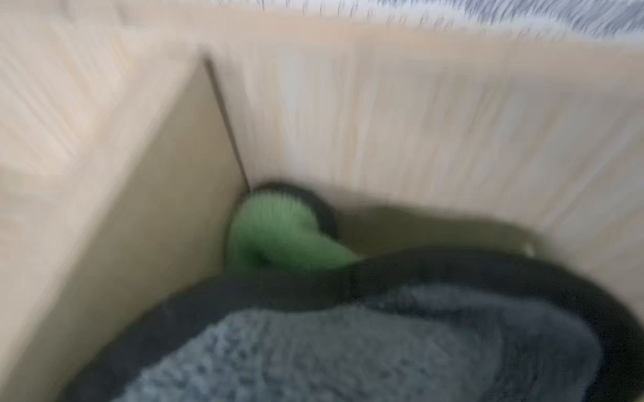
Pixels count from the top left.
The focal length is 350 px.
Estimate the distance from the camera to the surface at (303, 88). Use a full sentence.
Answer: The distance from the camera to the surface at (303, 88) is 77 millimetres.
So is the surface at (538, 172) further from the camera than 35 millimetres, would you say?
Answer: Yep
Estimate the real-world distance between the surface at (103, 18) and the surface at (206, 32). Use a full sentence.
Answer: The surface at (103, 18) and the surface at (206, 32) sit about 28 millimetres from each other.
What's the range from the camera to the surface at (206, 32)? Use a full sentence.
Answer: In this image, the depth of the surface at (206, 32) is roughly 74 millimetres.
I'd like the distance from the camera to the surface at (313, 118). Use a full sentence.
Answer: The distance from the camera to the surface at (313, 118) is 82 millimetres.
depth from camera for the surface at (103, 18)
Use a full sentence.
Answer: The scene depth at the surface at (103, 18) is 79 millimetres.
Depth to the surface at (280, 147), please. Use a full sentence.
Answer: Along the camera's viewing axis, the surface at (280, 147) is 90 millimetres out.
